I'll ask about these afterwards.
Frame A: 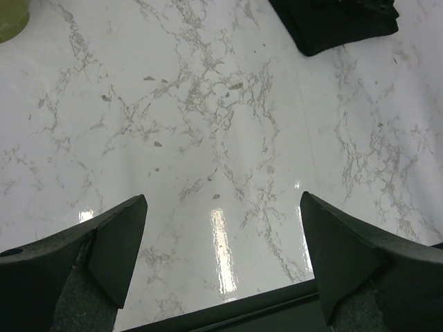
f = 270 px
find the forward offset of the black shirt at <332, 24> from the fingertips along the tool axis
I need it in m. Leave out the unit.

0.399

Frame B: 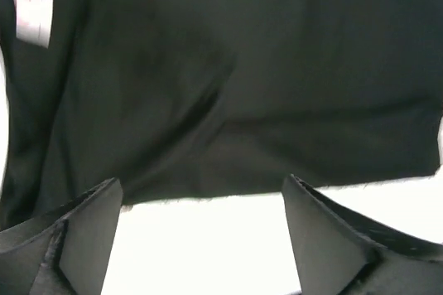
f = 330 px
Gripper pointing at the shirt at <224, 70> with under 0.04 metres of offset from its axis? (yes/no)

no

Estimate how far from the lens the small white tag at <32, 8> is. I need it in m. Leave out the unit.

0.236

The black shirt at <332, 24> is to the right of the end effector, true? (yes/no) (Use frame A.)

yes

